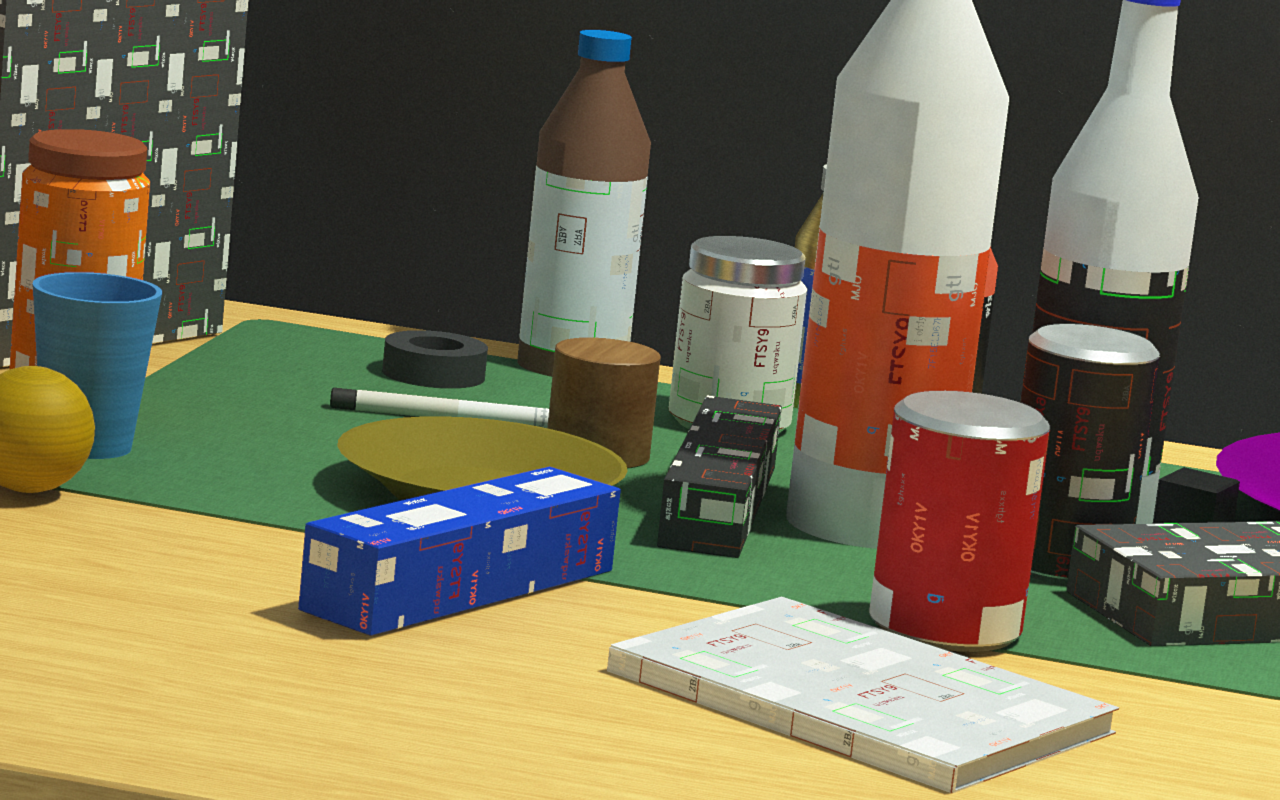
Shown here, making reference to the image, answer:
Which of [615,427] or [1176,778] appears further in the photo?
[615,427]

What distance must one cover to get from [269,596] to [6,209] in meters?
0.418

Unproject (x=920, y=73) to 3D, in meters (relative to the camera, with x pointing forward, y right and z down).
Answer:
(1.946, 0.140, -0.163)

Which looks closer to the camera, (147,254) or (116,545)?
(116,545)

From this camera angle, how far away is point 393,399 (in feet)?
7.072

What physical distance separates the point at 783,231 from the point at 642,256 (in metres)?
0.100

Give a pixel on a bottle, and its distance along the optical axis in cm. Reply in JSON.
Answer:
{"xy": [586, 208], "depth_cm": 225.5}

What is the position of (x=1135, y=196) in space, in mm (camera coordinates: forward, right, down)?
(1993, 253, -104)

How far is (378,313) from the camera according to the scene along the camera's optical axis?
8.962 ft

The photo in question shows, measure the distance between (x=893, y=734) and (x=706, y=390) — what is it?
522 millimetres

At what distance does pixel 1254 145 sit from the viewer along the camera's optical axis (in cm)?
258.0

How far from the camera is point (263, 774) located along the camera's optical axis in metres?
1.590

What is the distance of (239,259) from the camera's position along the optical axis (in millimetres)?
2744

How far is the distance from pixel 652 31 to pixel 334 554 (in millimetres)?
935

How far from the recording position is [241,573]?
1.853 metres

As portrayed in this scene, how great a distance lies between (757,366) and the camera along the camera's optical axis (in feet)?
7.124

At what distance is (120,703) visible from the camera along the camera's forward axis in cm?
165.6

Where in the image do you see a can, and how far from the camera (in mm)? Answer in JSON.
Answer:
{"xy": [959, 520], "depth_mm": 1824}

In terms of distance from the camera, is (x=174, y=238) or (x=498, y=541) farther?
(x=174, y=238)
